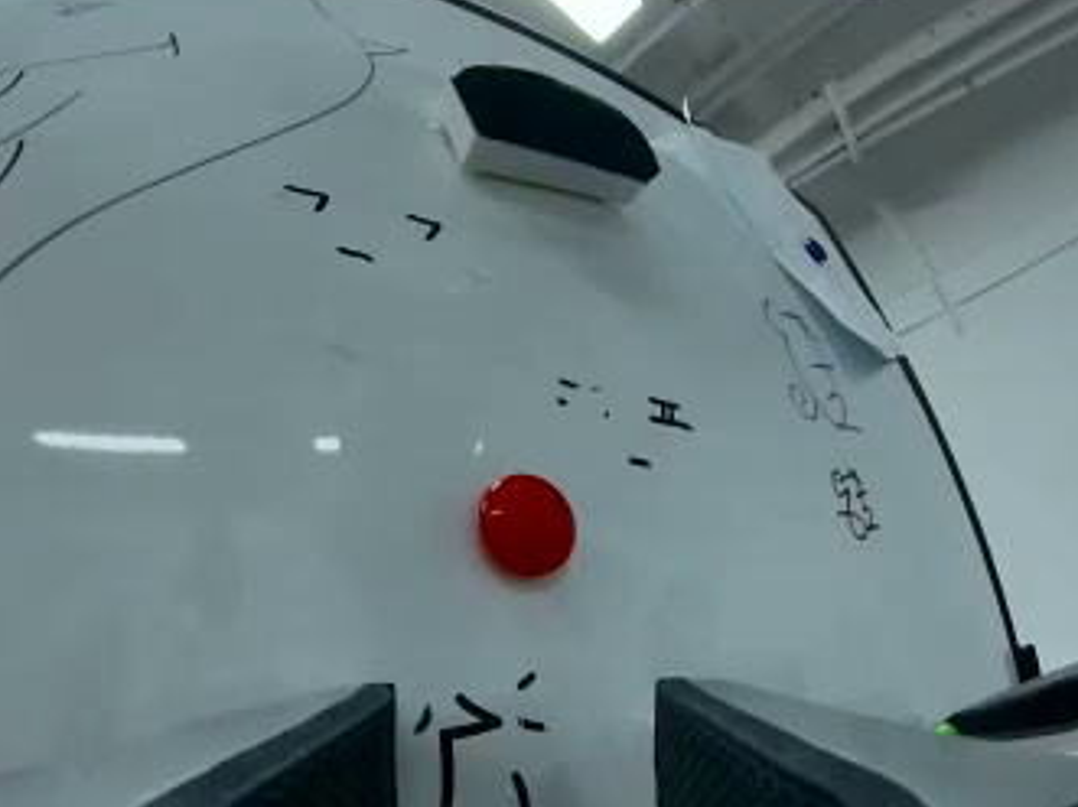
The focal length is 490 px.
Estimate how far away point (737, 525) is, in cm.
19.1
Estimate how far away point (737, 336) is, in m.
0.265
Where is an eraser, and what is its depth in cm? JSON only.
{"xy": [522, 128], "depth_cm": 20.3}
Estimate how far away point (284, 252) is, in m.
0.145
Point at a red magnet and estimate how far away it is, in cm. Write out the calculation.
Location: (529, 522)
Edges: (527, 476), (527, 577)
Span in pixels = 577 - 476 = 101 px
Physical span ≈ 2.9 cm
Depth = focal length · physical span / span in pixels = 490 · 2.9 / 101 = 14.1 cm
